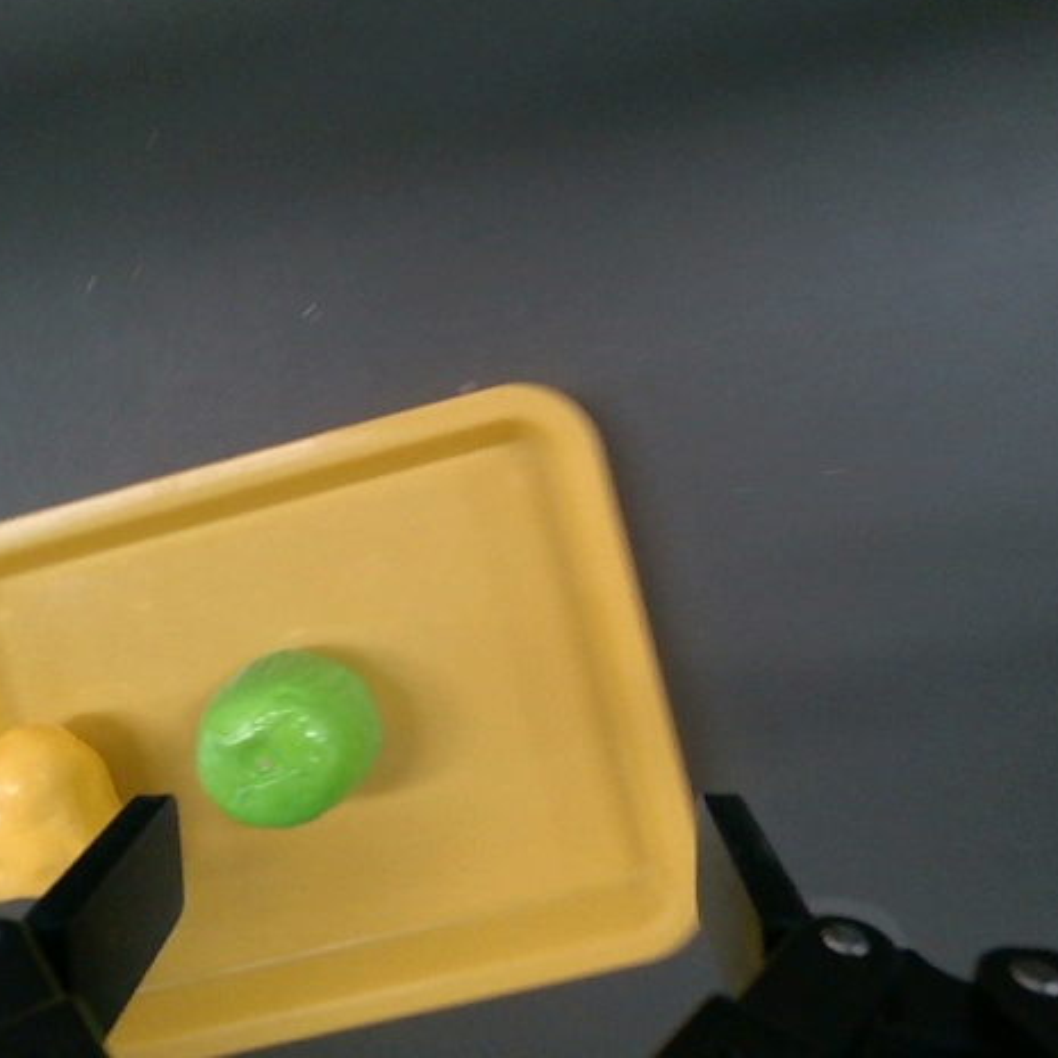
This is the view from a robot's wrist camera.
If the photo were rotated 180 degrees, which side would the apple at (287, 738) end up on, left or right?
right
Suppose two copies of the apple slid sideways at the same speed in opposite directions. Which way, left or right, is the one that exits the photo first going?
left
